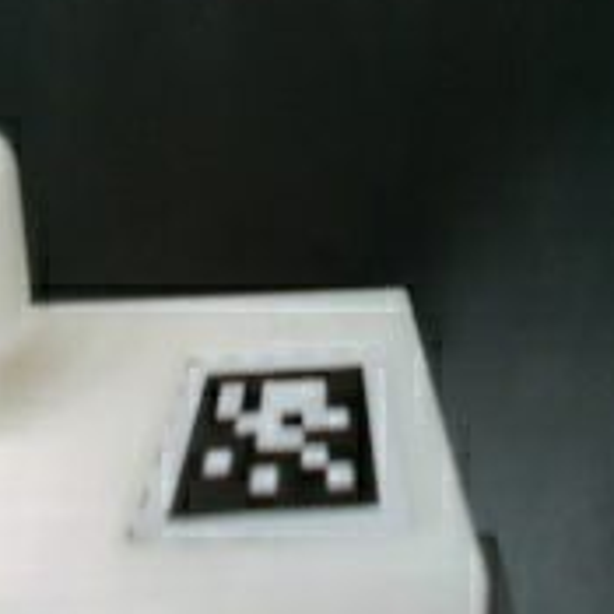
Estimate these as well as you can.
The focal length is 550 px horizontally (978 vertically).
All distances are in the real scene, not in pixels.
measured distance point 412,275 to point 380,57 - 2 centimetres
depth at point 57,1 - 9 centimetres
point 68,99 depth - 10 centimetres
measured depth of point 33,271 - 10 centimetres
